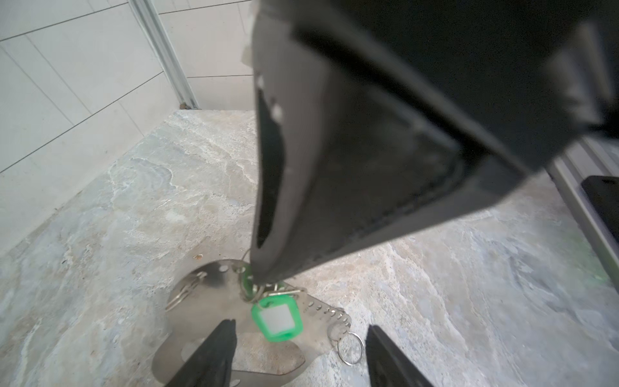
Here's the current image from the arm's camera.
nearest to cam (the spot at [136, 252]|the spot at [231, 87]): spot at [136, 252]
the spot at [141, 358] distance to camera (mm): 205
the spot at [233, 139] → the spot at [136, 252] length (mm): 244
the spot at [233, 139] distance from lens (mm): 430
